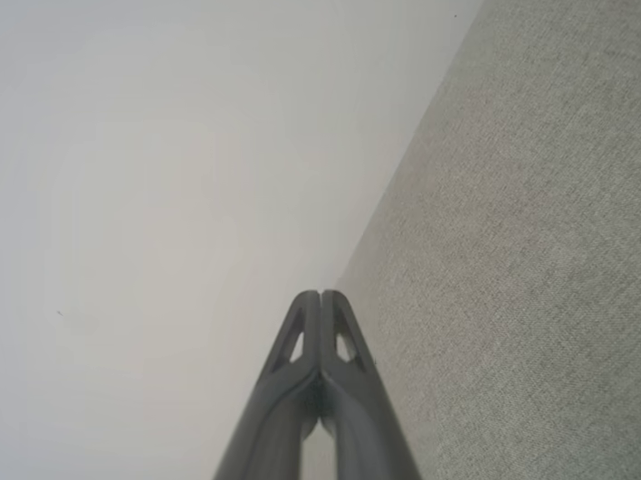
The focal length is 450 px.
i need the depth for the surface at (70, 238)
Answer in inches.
22.1 inches.

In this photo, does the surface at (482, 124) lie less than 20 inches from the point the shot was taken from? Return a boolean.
True

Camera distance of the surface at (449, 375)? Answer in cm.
23.0 centimetres.

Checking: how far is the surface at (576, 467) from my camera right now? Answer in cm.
15.3 centimetres.

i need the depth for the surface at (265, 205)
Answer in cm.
57.0 centimetres.

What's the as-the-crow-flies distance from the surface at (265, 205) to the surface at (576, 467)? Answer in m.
0.462 metres.

